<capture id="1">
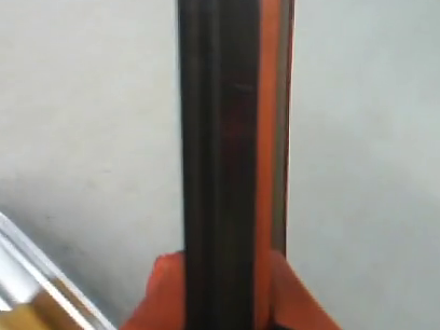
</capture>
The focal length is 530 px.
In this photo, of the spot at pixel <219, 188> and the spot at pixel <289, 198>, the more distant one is the spot at pixel <289, 198>.
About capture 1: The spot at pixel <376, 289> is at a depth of 15 inches.
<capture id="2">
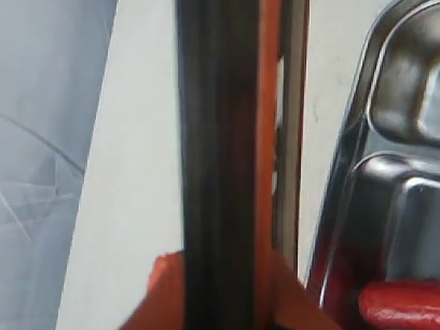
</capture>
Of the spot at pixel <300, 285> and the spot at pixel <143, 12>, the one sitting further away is the spot at pixel <143, 12>.
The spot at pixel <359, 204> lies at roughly 12 inches from the camera.
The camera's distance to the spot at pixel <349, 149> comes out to 11 inches.
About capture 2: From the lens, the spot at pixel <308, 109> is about 15 inches away.
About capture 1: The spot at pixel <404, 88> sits 21 inches from the camera.
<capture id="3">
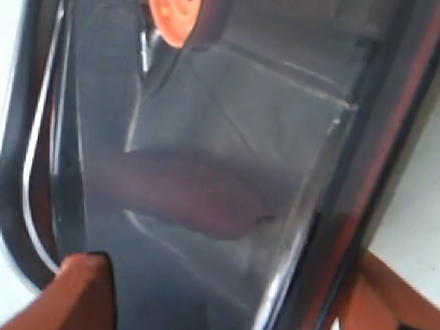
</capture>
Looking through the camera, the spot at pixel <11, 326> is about 3 inches away.
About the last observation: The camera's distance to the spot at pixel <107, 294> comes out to 4 inches.
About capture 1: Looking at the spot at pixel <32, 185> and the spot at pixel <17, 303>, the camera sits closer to the spot at pixel <17, 303>.
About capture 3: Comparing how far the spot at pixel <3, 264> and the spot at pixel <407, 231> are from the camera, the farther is the spot at pixel <3, 264>.
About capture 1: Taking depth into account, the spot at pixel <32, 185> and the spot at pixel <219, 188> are 11 inches apart.
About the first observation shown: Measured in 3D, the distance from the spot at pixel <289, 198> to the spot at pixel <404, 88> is 9 inches.
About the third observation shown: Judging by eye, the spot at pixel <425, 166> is 7 inches from the camera.
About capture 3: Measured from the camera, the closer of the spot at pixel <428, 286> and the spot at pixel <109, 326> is the spot at pixel <109, 326>.
